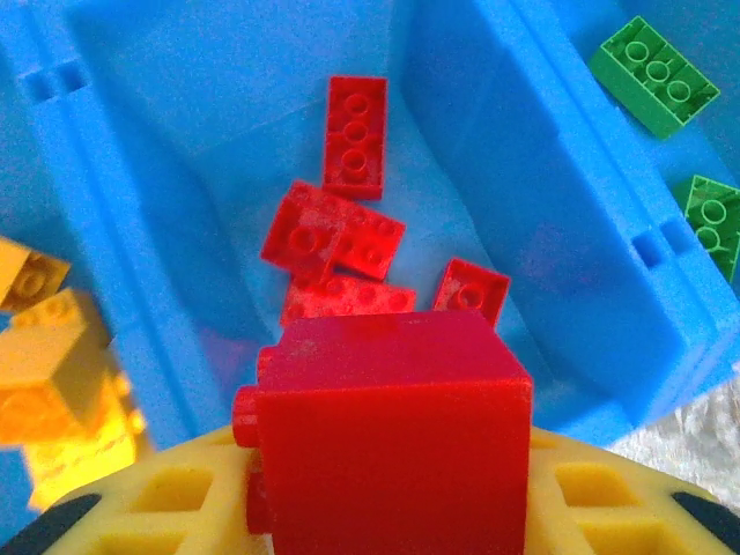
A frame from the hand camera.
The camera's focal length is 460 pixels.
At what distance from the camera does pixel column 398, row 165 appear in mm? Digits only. 260
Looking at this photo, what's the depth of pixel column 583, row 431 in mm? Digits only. 185
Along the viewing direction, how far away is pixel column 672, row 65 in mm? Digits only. 255
